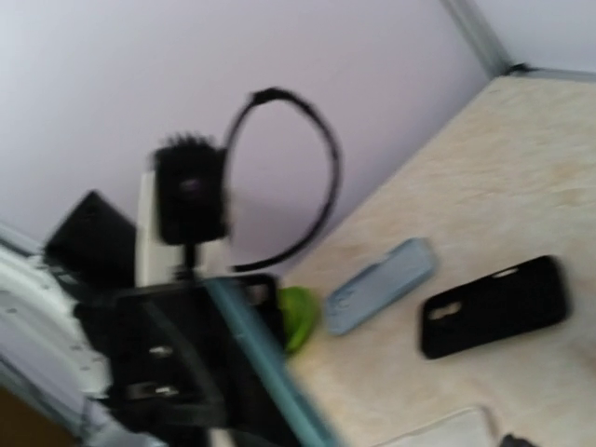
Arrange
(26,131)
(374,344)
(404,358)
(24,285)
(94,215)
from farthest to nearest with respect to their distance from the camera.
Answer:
(26,131), (374,344), (404,358), (24,285), (94,215)

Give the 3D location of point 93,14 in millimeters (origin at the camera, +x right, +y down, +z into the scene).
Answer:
(-293, -307, 632)

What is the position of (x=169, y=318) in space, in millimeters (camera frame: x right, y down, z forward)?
(-57, 43, 211)

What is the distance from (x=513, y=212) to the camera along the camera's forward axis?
0.51 metres

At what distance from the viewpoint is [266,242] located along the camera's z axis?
0.81 m

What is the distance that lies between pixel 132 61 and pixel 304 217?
376 mm

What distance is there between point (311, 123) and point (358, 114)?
83mm

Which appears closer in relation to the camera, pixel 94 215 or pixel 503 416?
pixel 94 215

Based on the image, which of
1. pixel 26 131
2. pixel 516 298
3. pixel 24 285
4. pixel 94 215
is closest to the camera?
pixel 94 215

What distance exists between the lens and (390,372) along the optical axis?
473 mm

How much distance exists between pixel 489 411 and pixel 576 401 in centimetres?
7.4

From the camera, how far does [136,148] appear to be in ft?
2.33

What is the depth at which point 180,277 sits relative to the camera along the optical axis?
0.26 metres

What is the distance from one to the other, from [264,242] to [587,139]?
516 millimetres

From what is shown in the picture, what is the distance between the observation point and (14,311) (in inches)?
18.74

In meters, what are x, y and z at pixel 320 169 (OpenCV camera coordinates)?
(0.046, -0.091, 0.796)

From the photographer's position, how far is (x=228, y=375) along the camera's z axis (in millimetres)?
181

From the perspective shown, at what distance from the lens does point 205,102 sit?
2.349ft

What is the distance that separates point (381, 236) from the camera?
675 mm

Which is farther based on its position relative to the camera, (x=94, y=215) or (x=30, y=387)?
(x=30, y=387)

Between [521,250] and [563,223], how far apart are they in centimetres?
5.2

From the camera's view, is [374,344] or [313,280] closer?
[374,344]

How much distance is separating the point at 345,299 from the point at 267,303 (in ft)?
1.17
